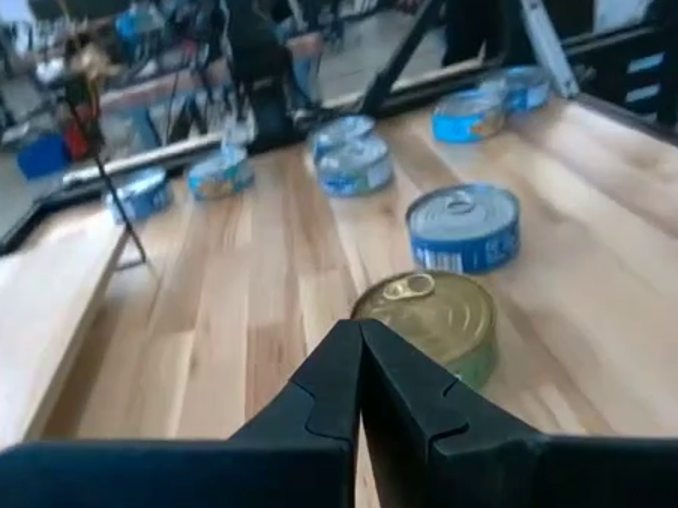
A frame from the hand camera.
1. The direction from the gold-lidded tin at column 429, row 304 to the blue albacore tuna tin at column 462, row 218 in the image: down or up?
up
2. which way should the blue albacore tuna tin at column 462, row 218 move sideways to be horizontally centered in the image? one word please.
left
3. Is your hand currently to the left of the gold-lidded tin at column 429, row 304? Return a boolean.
true
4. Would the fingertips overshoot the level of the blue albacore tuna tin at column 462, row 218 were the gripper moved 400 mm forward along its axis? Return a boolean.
true
